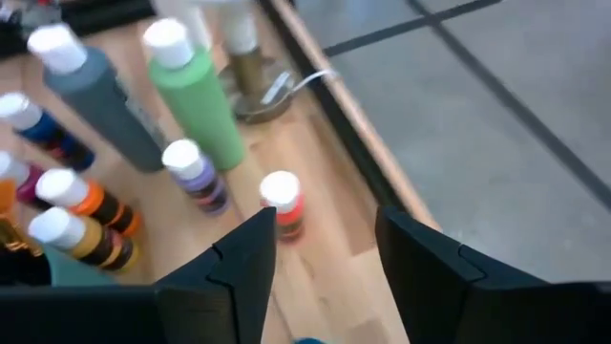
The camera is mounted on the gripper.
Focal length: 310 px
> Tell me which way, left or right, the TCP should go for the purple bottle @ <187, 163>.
left
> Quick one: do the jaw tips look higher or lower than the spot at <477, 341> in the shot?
higher
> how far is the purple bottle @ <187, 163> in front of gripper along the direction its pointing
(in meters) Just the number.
0.128
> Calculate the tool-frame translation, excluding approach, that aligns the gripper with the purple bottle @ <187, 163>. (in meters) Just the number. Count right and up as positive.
(-0.100, -0.024)
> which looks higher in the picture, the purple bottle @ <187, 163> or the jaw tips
the purple bottle @ <187, 163>
